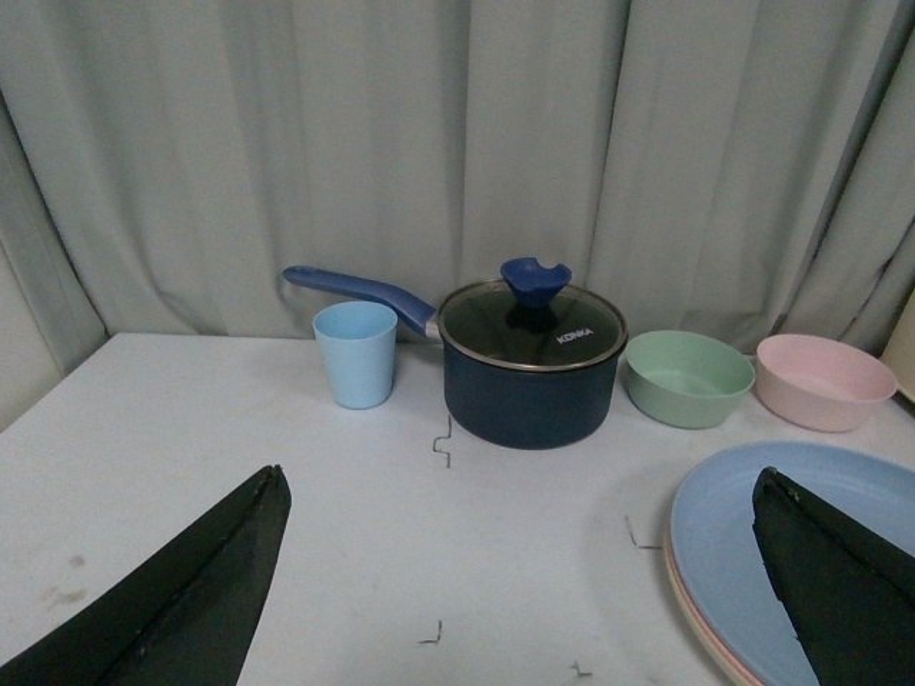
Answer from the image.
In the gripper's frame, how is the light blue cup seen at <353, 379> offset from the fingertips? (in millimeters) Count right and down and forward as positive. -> [-103, 215, 365]
